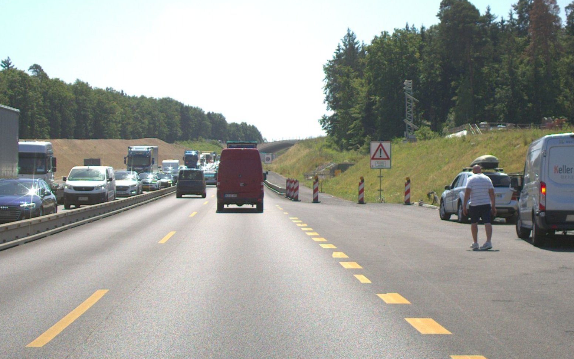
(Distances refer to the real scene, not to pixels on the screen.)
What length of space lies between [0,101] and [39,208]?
8.37 meters

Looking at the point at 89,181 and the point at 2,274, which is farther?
the point at 89,181

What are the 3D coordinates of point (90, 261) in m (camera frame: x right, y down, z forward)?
(-3.50, 1.44, 22.53)

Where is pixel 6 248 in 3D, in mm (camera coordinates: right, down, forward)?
(-5476, 1350, 24708)

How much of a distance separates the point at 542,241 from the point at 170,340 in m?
20.2

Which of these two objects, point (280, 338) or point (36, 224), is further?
point (36, 224)

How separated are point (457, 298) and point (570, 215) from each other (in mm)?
11745

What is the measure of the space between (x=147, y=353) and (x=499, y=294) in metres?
7.09

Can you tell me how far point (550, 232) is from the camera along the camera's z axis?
2852cm

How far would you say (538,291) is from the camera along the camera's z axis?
57.5 feet

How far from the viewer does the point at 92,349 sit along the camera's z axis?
11328 mm

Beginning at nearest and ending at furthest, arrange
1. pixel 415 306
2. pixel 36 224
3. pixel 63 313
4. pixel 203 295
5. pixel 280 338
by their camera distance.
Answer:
1. pixel 280 338
2. pixel 63 313
3. pixel 415 306
4. pixel 203 295
5. pixel 36 224

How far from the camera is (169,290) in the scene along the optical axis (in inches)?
674

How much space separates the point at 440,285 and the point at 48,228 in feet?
48.2

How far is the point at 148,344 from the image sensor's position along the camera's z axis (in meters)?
11.6

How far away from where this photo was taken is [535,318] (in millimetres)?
14267

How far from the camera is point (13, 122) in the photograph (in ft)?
148

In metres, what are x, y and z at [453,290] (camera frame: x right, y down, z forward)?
(2.30, 1.52, 17.57)

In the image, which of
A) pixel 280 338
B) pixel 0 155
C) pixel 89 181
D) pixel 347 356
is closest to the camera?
pixel 347 356

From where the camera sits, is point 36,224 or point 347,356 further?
point 36,224

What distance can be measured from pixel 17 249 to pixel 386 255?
24.9 feet

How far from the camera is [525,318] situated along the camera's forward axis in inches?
557

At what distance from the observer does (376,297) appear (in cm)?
1644
